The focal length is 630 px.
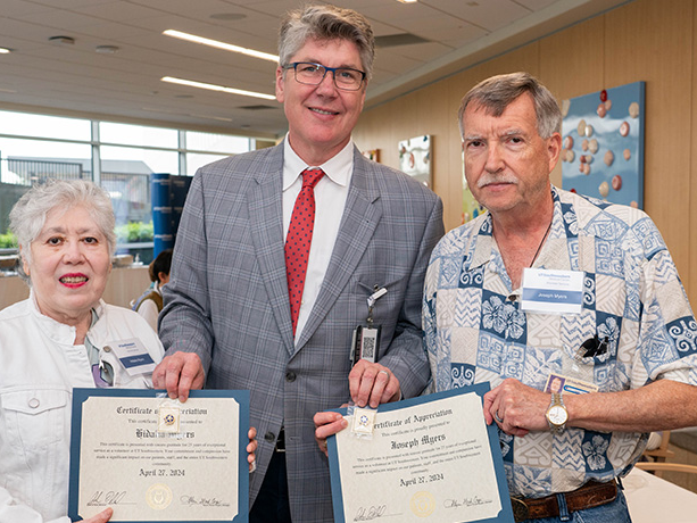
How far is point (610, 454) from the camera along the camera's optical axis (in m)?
1.53

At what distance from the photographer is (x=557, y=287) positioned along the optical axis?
1540mm

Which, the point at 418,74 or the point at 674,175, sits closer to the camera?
the point at 674,175

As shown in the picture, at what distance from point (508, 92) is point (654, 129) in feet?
16.7

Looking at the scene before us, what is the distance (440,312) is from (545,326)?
0.96 ft

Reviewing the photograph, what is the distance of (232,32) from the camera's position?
311 inches

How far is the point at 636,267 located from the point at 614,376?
0.27 meters

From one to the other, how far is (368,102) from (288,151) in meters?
11.0

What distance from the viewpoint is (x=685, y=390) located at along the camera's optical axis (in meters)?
1.44

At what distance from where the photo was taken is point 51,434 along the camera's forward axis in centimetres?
152

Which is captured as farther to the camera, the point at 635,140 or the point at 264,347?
the point at 635,140

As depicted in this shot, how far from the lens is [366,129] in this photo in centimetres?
1328

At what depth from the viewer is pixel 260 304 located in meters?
1.81

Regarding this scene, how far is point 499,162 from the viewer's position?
1.57 meters

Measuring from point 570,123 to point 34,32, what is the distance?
21.7ft

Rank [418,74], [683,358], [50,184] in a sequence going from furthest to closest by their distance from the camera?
[418,74] > [50,184] > [683,358]

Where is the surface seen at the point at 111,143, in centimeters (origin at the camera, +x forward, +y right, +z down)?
(1521, -570, -284)

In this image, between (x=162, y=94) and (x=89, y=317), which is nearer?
(x=89, y=317)

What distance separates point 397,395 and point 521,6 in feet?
20.5

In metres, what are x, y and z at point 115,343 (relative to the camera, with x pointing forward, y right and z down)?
(1.70, -0.63, 0.22)

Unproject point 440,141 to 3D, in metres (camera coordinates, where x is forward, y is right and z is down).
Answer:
(10.30, 1.49, -1.95)

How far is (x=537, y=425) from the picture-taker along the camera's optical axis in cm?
142

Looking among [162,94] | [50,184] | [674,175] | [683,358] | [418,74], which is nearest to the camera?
[683,358]
